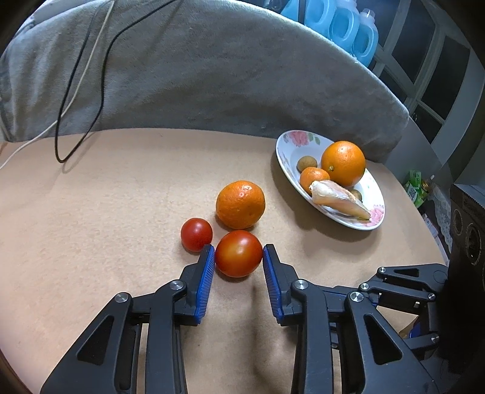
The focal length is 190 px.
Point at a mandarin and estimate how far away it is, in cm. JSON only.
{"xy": [240, 204], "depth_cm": 14.0}
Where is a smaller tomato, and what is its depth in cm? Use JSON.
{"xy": [196, 234], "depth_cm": 12.6}
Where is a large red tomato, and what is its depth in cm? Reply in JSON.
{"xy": [238, 253], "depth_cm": 11.6}
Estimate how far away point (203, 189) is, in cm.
17.8
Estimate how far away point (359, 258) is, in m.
0.17
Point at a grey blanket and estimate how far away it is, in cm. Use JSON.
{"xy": [212, 75], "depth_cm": 18.8}
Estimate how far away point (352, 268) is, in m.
0.16
